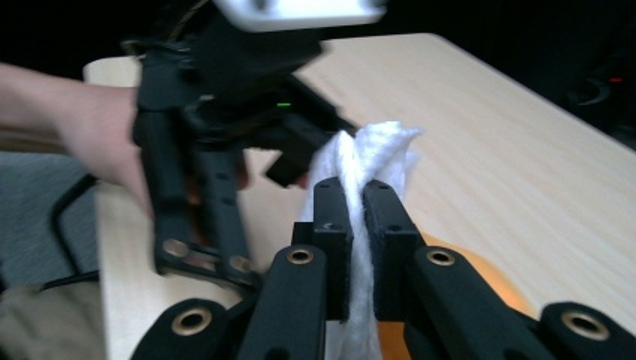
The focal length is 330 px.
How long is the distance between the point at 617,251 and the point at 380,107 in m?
0.280

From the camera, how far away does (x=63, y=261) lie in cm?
94.6

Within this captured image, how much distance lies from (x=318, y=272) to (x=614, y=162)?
49.9 centimetres

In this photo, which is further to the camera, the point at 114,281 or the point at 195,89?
the point at 114,281

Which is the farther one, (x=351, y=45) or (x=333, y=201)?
(x=351, y=45)

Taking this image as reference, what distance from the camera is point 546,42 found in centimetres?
127.6

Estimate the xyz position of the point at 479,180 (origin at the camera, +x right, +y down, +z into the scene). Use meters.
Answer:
(0.171, 0.000, 0.342)

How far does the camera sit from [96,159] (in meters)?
0.161

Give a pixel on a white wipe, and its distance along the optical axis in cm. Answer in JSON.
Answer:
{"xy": [380, 150], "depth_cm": 11.9}

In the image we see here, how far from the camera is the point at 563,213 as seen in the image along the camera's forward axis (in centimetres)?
32.1

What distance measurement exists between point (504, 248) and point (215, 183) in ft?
0.855

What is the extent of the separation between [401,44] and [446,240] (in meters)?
0.438

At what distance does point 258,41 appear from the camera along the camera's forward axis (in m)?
0.110

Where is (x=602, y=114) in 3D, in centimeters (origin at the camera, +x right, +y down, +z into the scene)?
(123.7, -28.8, 140.0)

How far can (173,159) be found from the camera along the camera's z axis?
0.386ft

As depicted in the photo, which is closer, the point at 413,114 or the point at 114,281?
the point at 114,281

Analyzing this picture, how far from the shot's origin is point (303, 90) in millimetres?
163

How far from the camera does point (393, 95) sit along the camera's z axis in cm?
45.1
